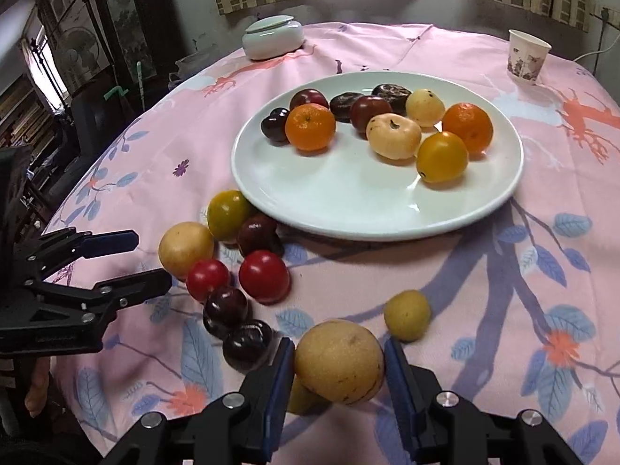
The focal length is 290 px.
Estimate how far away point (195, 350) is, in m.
0.169
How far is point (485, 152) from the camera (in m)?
0.220
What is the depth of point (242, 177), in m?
0.206
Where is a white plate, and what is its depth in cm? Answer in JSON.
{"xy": [344, 193], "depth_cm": 21.6}
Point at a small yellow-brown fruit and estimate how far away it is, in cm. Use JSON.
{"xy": [406, 312], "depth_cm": 14.7}
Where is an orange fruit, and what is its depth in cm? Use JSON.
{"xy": [310, 125], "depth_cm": 22.2}
